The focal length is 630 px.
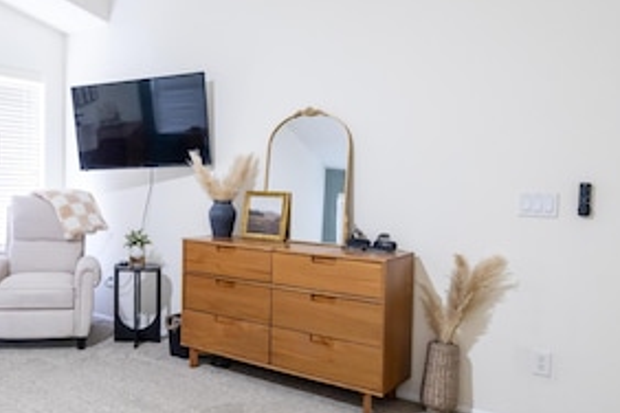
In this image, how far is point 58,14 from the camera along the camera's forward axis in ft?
15.8

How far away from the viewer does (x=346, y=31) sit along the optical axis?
12.5 ft

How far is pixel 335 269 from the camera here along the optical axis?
336 cm

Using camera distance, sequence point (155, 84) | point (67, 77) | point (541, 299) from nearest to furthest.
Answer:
point (541, 299), point (155, 84), point (67, 77)

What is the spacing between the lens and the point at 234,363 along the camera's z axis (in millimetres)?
4002

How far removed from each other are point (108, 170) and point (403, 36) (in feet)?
8.36

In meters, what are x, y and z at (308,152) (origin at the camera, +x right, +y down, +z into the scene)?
(-0.04, -0.33, 3.96)

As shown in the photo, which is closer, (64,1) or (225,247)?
(225,247)

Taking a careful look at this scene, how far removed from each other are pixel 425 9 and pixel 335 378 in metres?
2.03

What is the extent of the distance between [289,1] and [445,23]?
1.03m

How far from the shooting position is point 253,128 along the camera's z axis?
13.8 ft

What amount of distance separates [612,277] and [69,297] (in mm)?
3097

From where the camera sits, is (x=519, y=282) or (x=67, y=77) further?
(x=67, y=77)

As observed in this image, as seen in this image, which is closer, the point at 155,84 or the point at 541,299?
the point at 541,299

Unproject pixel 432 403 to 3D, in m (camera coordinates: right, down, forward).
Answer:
(0.59, 1.01, 3.38)

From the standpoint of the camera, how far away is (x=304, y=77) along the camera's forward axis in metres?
3.99

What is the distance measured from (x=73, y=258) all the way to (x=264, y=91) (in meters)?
1.85

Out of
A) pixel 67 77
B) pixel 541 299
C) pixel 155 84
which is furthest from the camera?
pixel 67 77

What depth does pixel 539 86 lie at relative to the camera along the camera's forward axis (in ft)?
10.8

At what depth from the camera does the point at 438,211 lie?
3.56m

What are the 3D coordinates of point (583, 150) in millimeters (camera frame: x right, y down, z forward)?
(1219, -256, 3198)

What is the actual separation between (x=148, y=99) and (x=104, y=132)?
47 cm

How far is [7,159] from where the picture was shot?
4861 millimetres
